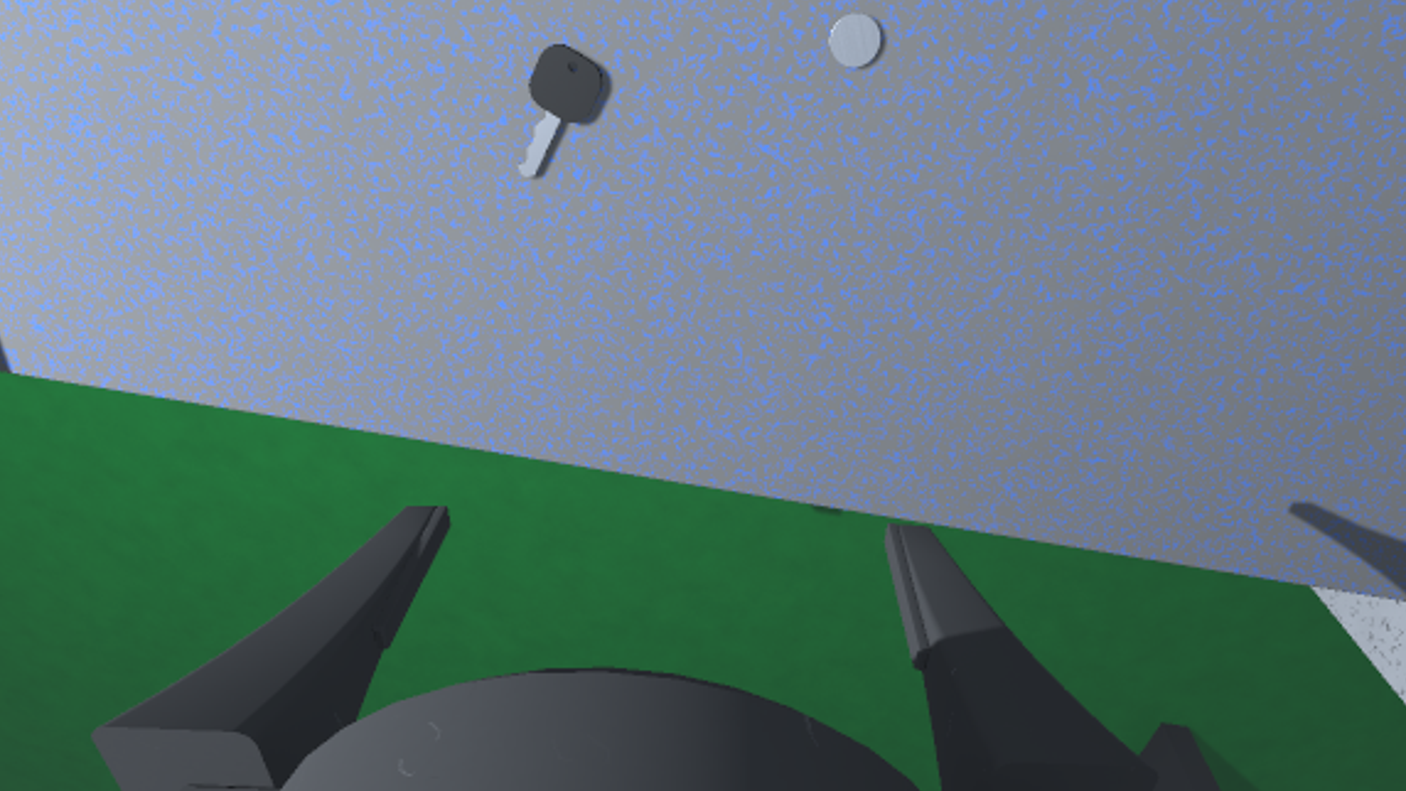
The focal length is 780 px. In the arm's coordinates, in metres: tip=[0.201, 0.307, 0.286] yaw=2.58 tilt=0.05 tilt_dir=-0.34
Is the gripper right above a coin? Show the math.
Coin: at (854, 40)
Spot straight below the gripper: (733, 188)
Error right in the picture ≈ 0.045 m
Error up in the picture ≈ 0.062 m
Picture right, in the arm's axes = (cos(yaw), sin(yaw)) = (cos(2.58), sin(2.58)) = (-0.846, 0.533)
Picture up, in the arm's axes = (-sin(yaw), cos(yaw)) = (-0.533, -0.846)
Move = error right × picture right + error up × picture up = 0.045 × (-0.846, 0.533) + 0.062 × (-0.533, -0.846) = (-0.071, -0.028) m
New position = tip + move = (0.201, 0.307) + (-0.071, -0.028) = (0.130, 0.279) m
Length of the move = √((-0.071)² + (-0.028)²) = 0.076 m
Lined up (within 0.02 m)? 0.076 ≥ 0.02, so no
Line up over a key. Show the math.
Key: at (559, 97)
Spot straight below the gripper: (733, 188)
Error right in the picture ≈ -0.073 m
Error up in the picture ≈ 0.035 m
Picture right, in the arm's axes = (cos(yaw), sin(yaw)) = (cos(2.58), sin(2.58)) = (-0.846, 0.533)
Picture up, in the arm's axes = (-sin(yaw), cos(yaw)) = (-0.533, -0.846)
Move = error right × picture right + error up × picture up = -0.073 × (-0.846, 0.533) + 0.035 × (-0.533, -0.846) = (0.043, -0.069) m
New position = tip + move = (0.201, 0.307) + (0.043, -0.069) = (0.244, 0.238) m
Length of the move = √(0.043² + (-0.069)²) = 0.081 m
Lined up already (within 0.02 m)? 0.081 ≥ 0.02, so no
